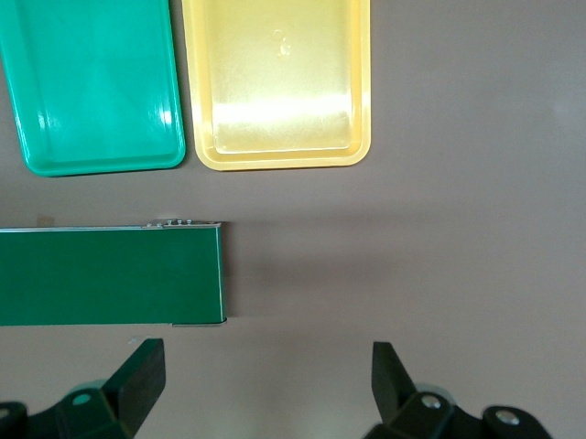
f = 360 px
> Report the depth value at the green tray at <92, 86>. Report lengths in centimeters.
54.3 cm
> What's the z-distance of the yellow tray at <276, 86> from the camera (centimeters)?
54.3 cm
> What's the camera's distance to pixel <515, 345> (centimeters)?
62.1 cm
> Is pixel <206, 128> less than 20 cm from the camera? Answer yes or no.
no
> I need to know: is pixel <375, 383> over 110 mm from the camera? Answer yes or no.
yes
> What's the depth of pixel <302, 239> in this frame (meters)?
0.586 m
